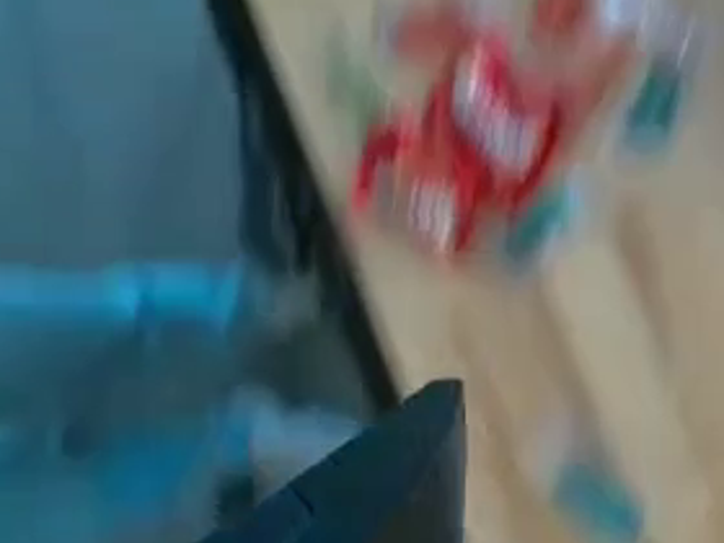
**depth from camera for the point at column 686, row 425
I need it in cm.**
38.9 centimetres.

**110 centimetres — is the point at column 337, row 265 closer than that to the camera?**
Yep.

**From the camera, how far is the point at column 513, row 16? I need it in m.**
0.431 metres.

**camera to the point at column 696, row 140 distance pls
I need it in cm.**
38.8 centimetres.

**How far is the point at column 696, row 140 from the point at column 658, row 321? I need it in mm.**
92 millimetres.

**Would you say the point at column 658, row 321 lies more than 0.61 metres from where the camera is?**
Nope.

